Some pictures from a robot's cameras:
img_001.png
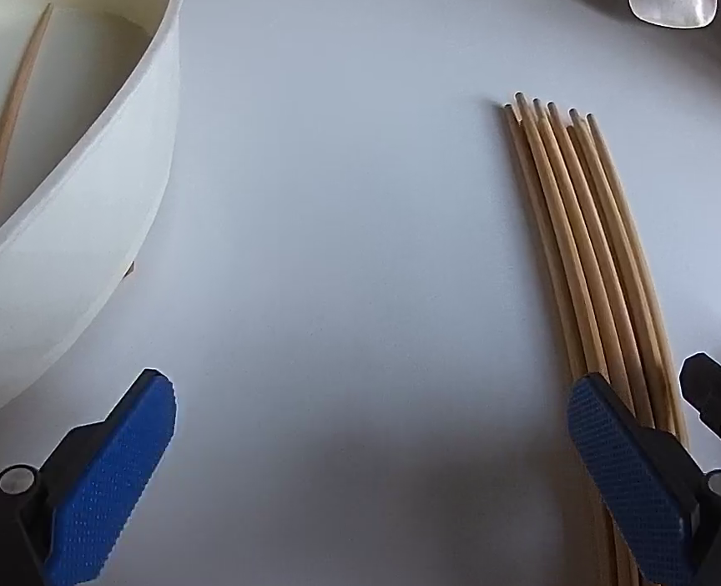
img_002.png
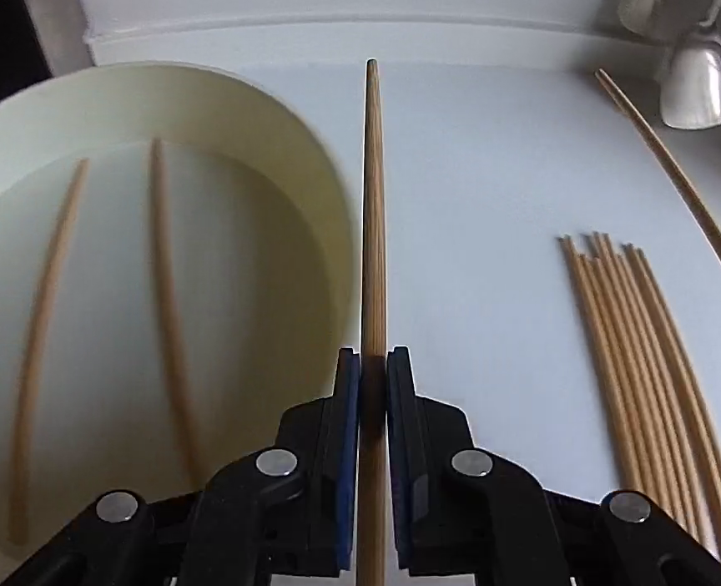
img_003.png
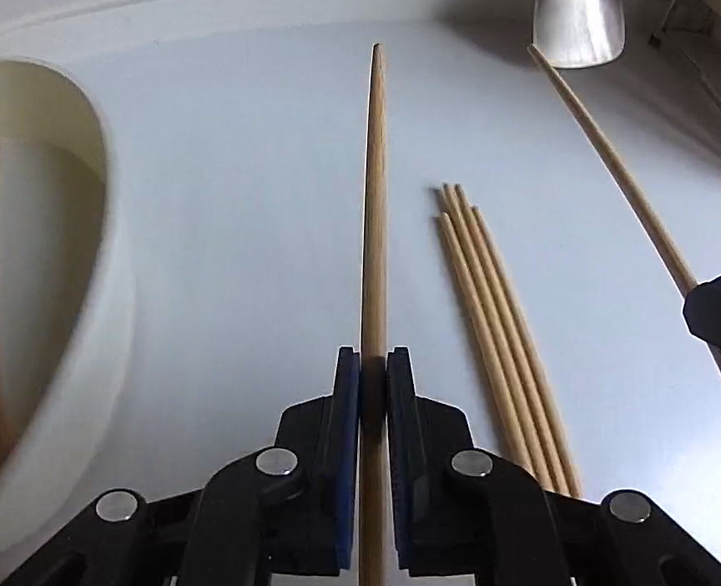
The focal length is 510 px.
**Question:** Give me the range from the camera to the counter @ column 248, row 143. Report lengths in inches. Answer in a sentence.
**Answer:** The depth is 12.1 inches.

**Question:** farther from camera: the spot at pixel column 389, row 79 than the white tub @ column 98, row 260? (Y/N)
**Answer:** Y

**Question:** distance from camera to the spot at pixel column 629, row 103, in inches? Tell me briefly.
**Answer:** Roughly 14.2 inches.

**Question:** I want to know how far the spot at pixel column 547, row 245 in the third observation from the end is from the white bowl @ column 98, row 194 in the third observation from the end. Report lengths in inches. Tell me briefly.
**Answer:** Approximately 6.7 inches.

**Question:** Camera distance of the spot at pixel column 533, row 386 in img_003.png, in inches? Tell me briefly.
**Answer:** 9.3 inches or so.

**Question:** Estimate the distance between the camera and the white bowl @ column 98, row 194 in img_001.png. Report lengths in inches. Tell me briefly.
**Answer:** 5.0 inches from the camera.

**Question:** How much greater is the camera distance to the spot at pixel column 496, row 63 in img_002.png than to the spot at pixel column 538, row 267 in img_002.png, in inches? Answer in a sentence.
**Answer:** The spot at pixel column 496, row 63 in img_002.png is farther by 4.3 inches.

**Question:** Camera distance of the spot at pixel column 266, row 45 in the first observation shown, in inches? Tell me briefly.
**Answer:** Somewhere near 10.3 inches.

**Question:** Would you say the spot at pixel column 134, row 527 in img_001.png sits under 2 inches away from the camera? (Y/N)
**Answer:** N

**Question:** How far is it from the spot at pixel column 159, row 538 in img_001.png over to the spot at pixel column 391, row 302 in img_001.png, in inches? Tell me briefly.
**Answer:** ~4.6 inches

